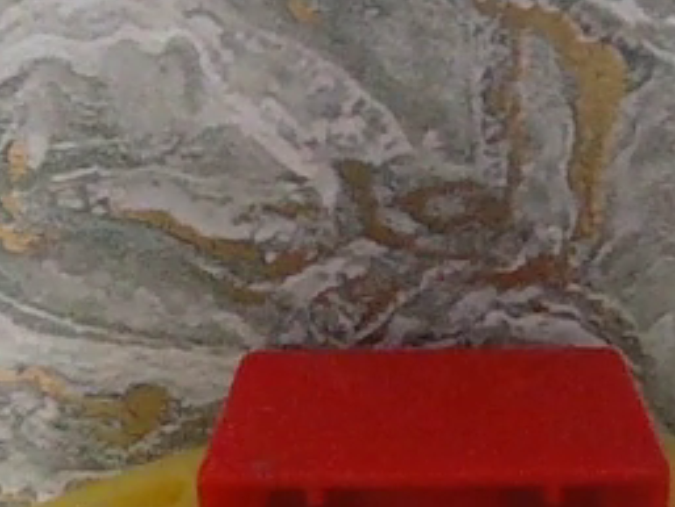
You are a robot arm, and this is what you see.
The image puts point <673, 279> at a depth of 3.5 inches.
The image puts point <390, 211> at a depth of 3.5 inches.
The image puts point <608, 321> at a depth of 3.6 inches.
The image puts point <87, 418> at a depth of 3.8 inches.
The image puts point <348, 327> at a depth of 3.6 inches.
